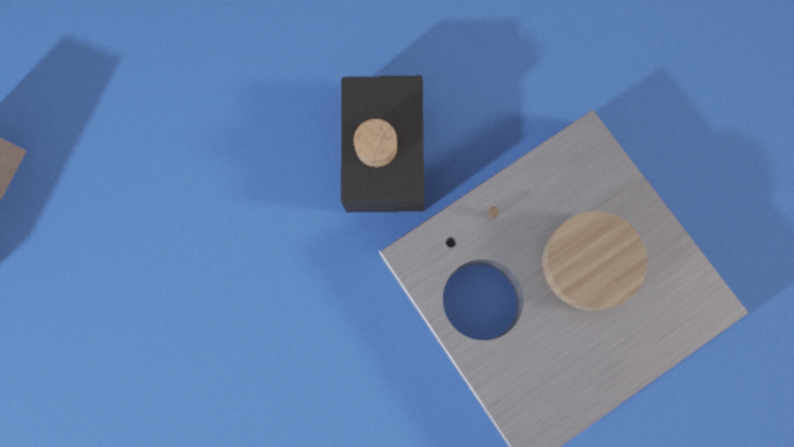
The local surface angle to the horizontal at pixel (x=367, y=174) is 0 deg.
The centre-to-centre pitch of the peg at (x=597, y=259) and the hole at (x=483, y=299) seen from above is 5 centimeters.
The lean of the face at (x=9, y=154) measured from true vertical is 0 deg.
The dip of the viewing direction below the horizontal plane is 80 deg.
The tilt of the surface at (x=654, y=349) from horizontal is 0 deg.
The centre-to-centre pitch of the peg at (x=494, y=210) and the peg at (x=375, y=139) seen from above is 6 centimeters.
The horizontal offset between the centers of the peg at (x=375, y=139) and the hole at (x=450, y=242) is 6 centimeters.
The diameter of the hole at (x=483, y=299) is 4 centimeters.
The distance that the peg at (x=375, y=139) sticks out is 1 centimeter.
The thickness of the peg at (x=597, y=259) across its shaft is 4 centimeters.
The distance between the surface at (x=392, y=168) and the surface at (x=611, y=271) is 11 centimeters.
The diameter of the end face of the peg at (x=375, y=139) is 2 centimeters.
